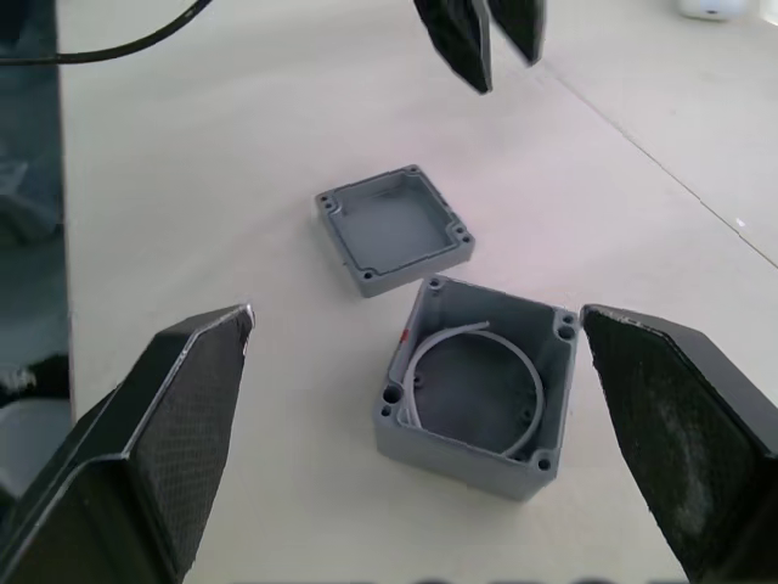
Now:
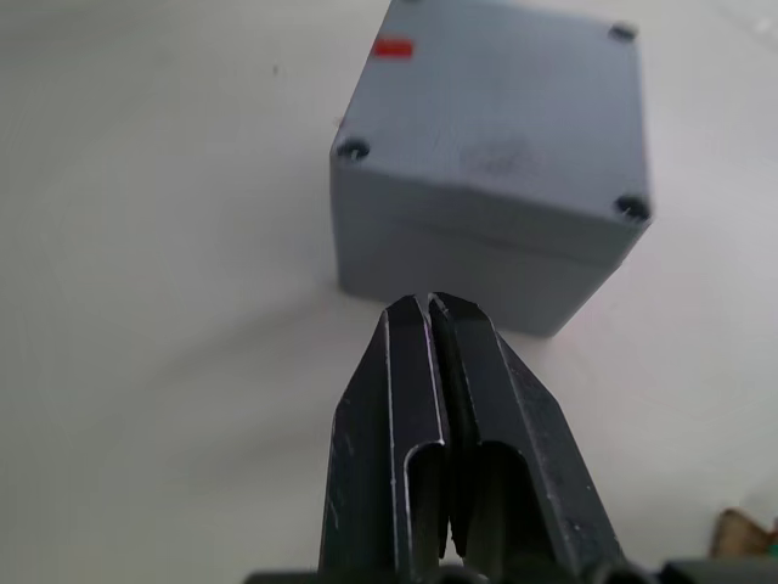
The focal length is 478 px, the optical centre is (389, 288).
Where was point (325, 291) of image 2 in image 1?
[377, 447]
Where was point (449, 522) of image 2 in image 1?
on the gripper
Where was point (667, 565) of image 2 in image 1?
on the gripper
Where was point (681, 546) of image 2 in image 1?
out of view
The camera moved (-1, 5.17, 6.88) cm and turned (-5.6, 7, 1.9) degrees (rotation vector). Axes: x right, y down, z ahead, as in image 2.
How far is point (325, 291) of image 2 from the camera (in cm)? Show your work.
In image 1: (377, 447)
Lens distortion: small
Corrected for the turn = (377, 447) rotated by (5.6, -7, -1.9) degrees = (324, 399)
Disparity in y = 399 - 291 = 108 px
Pixels from centre = 399 - 288 = 111 px
Depth = (focal length * move down - pixels from centre * move ahead) / disparity = (478 * 5.17 - 111 * 6.88) / 108 = (2471.26 - 763.68) / 108 = 1707.58 / 108 = 15.8 cm
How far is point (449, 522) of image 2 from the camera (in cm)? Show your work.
In image 1: it moves with the camera, so can't triangulate
Depth: about 6.8 cm
